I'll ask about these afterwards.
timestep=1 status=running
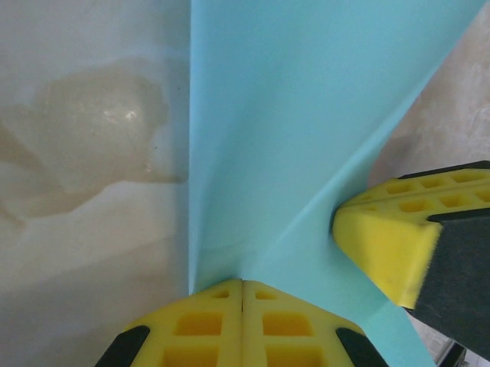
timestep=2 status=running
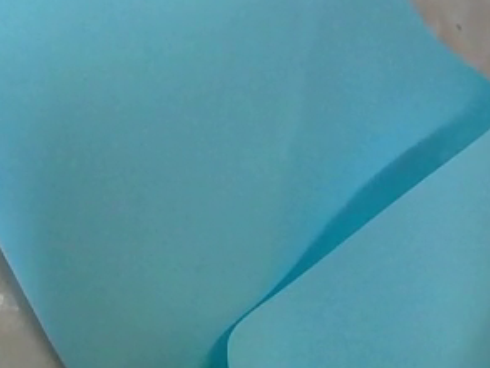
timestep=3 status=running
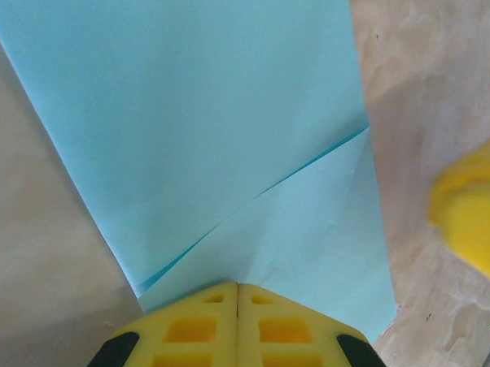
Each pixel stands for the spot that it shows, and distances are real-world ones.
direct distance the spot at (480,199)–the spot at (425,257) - 10.7 cm
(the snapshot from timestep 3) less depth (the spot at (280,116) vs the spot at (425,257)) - the spot at (280,116)
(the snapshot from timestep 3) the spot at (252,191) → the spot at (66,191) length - 4.8 cm
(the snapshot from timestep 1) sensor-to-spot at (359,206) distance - 11.9 cm
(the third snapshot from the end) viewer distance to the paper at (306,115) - 9.9 cm
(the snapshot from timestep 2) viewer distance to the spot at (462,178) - 13.0 cm
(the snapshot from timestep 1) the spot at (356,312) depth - 16.0 cm
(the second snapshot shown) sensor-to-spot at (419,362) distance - 11.3 cm
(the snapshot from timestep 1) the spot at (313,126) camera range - 10.2 cm
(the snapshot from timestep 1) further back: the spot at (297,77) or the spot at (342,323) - the spot at (297,77)
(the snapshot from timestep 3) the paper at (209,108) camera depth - 8.1 cm
